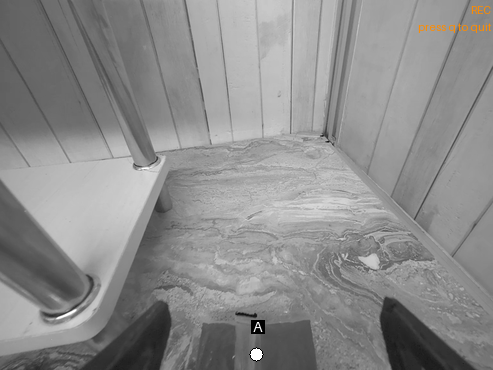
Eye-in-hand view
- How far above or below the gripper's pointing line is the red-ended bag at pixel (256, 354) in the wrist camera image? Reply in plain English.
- I'd say 0.081 metres down.
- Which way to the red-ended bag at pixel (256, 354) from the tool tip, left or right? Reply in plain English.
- Left, I think.
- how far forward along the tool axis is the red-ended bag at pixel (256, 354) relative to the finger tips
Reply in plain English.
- The red-ended bag at pixel (256, 354): 0.027 metres.
